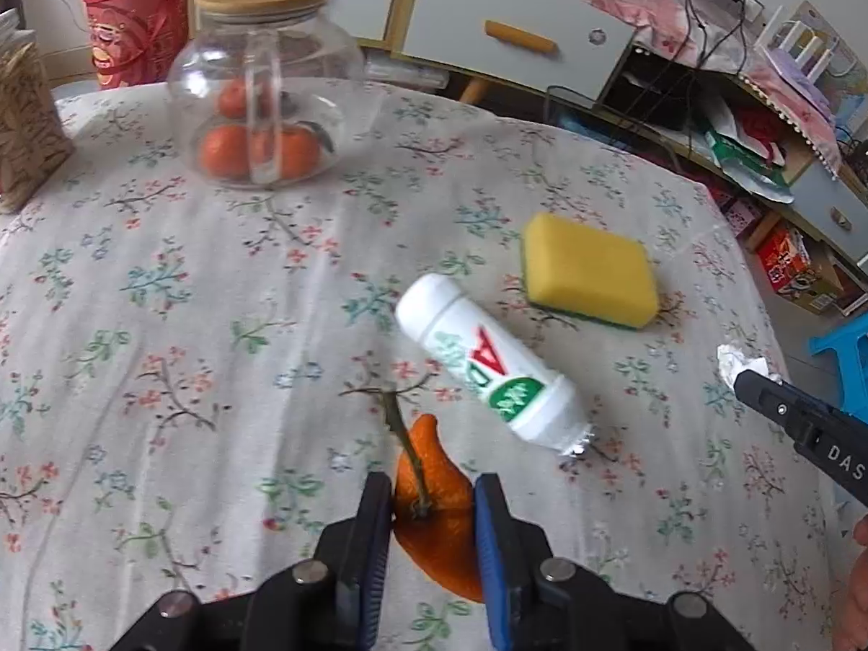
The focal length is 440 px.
Question: is the white plastic drink bottle located at (x=538, y=400) narrow enough for a gripper opening of 2 cm? Yes or no?
Answer: No

Question: From the yellow sponge located at (x=582, y=269) to the white plastic drink bottle located at (x=538, y=400): what is the 3D move in camera-relative left/right, up/down and forward/back? Report lengths in centimeters.
Answer: left: 4.1, down: 7.5, back: 4.9

